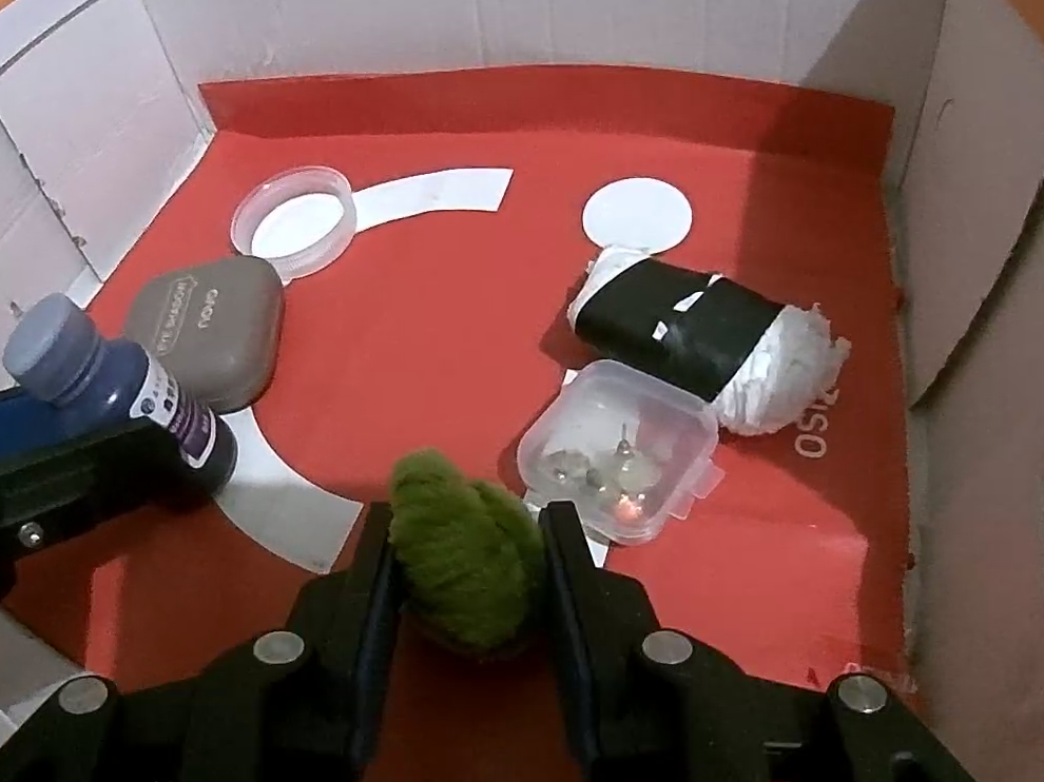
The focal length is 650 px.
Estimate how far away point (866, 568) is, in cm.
10.8
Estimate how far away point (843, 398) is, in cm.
13.4
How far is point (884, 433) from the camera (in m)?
0.126
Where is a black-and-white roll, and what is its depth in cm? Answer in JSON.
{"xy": [702, 334], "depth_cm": 13.0}
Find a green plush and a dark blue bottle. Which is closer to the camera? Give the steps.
Green plush: pixel (468, 548), depth ≈ 9.9 cm
Dark blue bottle: pixel (99, 382), depth ≈ 11.9 cm
Compare the depths: 9.9 < 11.9
Closer to the camera: green plush
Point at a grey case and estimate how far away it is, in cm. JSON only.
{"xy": [210, 319], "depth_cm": 16.3}
